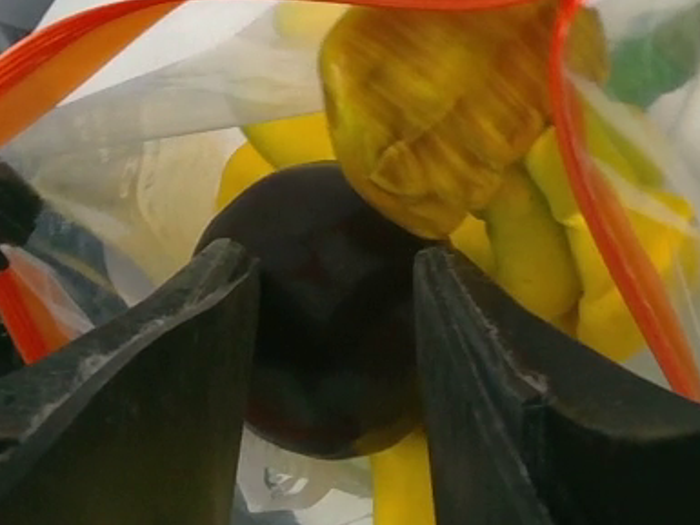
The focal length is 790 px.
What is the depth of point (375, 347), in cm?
13.8
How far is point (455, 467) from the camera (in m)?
0.101
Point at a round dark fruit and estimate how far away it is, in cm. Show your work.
Pixel: (333, 407)
Edges: (293, 168), (372, 452)
Size in pixels = √((372 - 293)² + (452 - 168)²) = 295 px
Actual size ≈ 5.5 cm
Depth = focal length × actual size / size in pixels = 790 × 5.5 / 295 = 14.7 cm
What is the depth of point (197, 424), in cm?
9.4
